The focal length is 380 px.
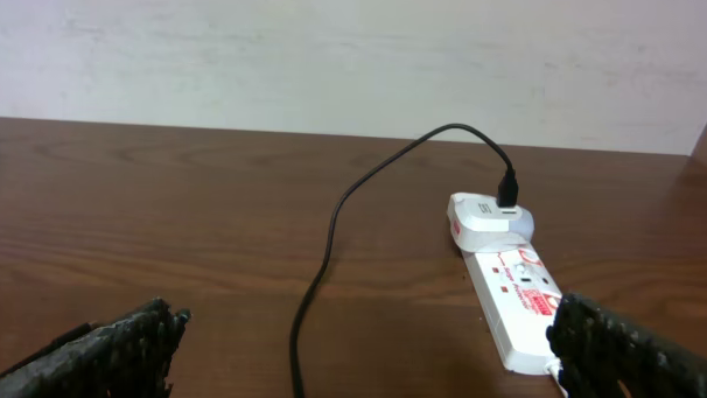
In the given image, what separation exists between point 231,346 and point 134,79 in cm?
48.3

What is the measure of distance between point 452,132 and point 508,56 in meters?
0.138

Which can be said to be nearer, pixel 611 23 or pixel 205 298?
pixel 205 298

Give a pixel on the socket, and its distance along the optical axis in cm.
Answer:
(516,308), 29.1 cm

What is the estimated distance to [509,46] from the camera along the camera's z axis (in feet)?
1.779

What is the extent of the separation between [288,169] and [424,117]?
0.776 feet

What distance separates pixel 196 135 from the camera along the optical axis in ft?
1.953

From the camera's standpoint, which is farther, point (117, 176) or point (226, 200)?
point (117, 176)

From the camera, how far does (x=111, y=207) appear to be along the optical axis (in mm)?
425

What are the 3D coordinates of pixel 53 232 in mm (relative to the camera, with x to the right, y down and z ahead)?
(-306, 34, 383)

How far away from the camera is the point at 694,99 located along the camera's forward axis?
578 millimetres

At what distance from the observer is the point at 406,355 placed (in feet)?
0.926

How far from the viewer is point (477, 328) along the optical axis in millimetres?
306

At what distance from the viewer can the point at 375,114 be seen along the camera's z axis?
1.973 feet

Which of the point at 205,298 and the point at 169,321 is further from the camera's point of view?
the point at 205,298

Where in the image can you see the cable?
[329, 250]

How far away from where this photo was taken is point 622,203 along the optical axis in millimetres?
478

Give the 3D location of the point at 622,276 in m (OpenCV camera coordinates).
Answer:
(0.260, 0.074, 0.363)

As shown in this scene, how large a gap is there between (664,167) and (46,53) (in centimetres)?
95.2
